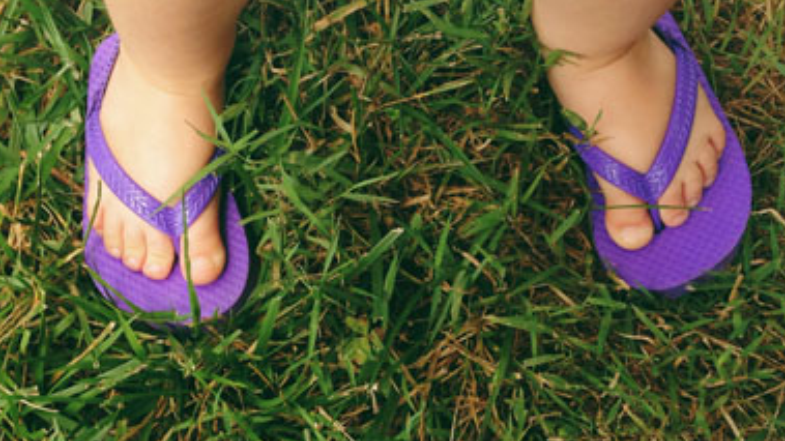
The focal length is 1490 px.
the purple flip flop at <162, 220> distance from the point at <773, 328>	10.4 inches.
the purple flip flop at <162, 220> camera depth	23.9 inches.
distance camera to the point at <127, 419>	23.5 inches.
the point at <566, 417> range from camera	24.3 inches.
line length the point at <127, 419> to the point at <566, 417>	7.1 inches.
